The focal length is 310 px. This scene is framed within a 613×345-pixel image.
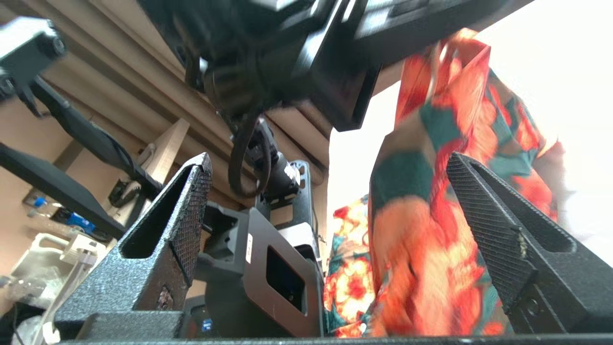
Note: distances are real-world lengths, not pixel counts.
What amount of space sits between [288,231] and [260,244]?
9.87 inches

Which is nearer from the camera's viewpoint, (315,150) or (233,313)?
(233,313)

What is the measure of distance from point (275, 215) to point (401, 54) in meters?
0.613

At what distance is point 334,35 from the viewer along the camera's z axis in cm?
17.3

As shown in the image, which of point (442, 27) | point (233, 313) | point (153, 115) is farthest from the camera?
point (153, 115)

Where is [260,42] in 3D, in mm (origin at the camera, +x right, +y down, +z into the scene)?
(-31, -85, 200)

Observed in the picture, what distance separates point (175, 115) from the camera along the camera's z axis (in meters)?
1.541

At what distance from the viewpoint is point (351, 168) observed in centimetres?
71.8

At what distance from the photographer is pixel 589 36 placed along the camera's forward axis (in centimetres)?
50.1

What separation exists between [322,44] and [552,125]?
0.467 metres

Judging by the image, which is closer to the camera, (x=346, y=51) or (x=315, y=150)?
(x=346, y=51)

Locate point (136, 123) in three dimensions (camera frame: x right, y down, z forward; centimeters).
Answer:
(-86.2, -24.8, 154.6)

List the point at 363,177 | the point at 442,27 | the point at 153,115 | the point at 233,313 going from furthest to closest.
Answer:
the point at 153,115 > the point at 363,177 > the point at 233,313 > the point at 442,27

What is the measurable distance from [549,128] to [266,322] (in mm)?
496

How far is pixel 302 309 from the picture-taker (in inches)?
18.35

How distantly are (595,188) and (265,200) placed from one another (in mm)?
601

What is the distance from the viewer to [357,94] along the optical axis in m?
0.182

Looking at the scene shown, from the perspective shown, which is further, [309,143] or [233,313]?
[309,143]

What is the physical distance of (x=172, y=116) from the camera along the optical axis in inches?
60.75

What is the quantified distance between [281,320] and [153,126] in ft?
4.724

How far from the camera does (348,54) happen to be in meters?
0.177

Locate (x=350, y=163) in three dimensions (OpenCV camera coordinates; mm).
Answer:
(103, -23, 730)

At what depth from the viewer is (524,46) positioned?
1.887 feet
